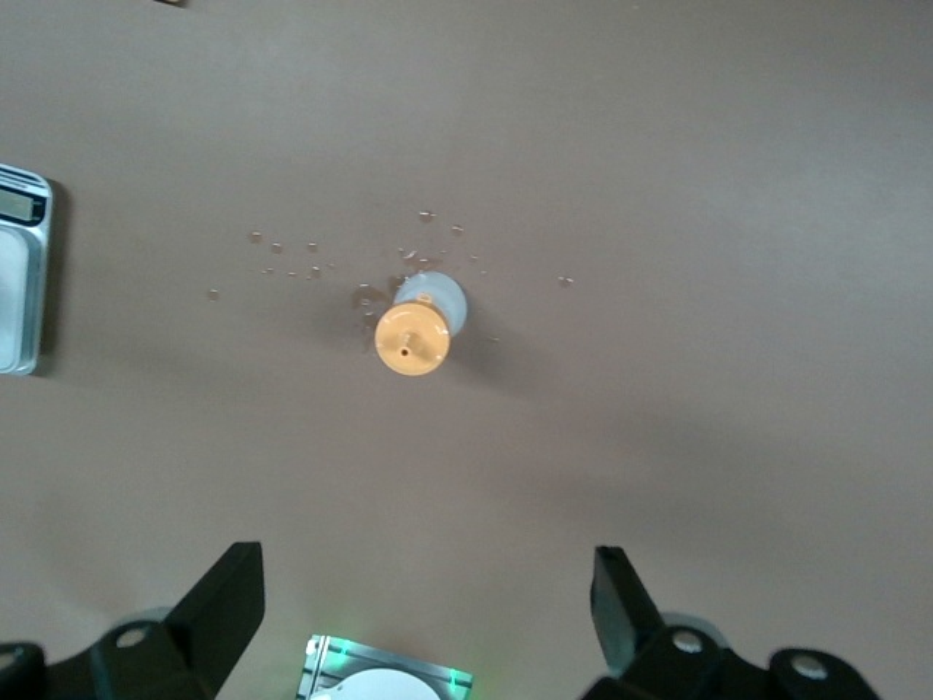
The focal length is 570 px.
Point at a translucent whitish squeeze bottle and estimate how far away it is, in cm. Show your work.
Pixel: (416, 328)
Edge pixels: (392, 307), (451, 339)
Apparent span = sqrt((451 - 392)^2 + (339 - 307)^2) = 67 px
Real span ≈ 4.8 cm
Distance from the camera = focal length * real span / apparent span = 570 * 4.8 / 67 = 40.8 cm
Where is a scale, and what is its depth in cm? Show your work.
Pixel: (24, 190)
Edge pixels: (26, 171), (26, 374)
Apparent span = 374 - 171 = 203 px
Real span ≈ 19.7 cm
Distance from the camera = focal length * real span / apparent span = 570 * 19.7 / 203 = 55.3 cm
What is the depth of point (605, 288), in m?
0.55
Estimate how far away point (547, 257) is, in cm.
54.2
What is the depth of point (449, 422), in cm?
58.6
